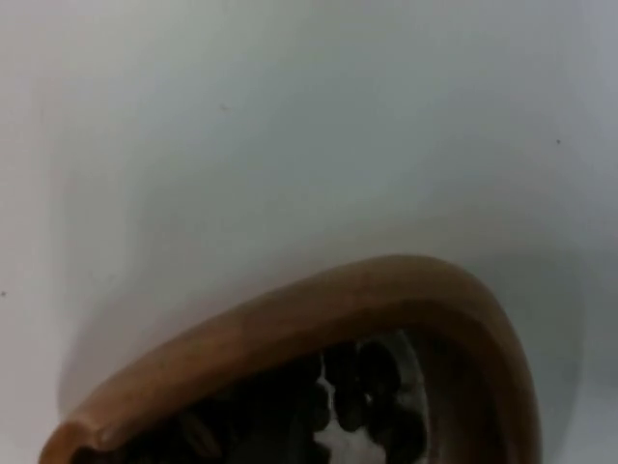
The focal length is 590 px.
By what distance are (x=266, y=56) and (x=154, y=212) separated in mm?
36

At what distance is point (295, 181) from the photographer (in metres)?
0.113

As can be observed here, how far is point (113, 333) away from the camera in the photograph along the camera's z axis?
12.0 centimetres

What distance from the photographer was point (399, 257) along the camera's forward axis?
116 millimetres

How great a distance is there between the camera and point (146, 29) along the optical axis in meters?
0.107

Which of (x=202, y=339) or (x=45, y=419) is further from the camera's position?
(x=45, y=419)

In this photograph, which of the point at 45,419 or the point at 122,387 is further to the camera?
the point at 45,419

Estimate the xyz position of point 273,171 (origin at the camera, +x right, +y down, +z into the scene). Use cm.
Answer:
(-0.7, -1.5, 11.3)

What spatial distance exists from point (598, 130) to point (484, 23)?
0.030 metres

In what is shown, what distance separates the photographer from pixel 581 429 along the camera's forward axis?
0.126 meters

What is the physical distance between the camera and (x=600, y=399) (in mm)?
125

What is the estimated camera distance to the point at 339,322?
0.333 feet

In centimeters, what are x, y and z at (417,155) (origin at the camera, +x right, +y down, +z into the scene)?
(2.1, -1.8, 11.2)

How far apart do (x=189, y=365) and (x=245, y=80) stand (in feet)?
0.172

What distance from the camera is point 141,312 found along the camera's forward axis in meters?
0.119

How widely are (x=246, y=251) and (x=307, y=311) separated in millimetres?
21

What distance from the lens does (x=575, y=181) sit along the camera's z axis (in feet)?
0.373

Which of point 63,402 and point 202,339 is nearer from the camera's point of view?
point 202,339

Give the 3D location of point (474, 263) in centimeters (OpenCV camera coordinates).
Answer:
(3.3, 0.3, 11.7)
